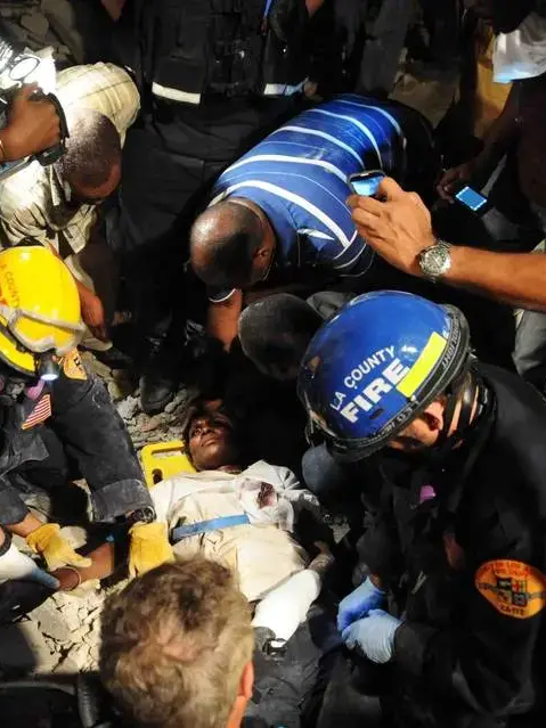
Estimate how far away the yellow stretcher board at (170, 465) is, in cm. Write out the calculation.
Endpoints: (141, 469), (187, 452)
Real size ≈ 26.0 cm
Apparent size = √((187 - 141)² + (469 - 452)²) = 49 px
Focal length ≈ 750 px
Distance = focal length × real size / apparent size = 750 × 26.0 / 49 = 398.0 cm
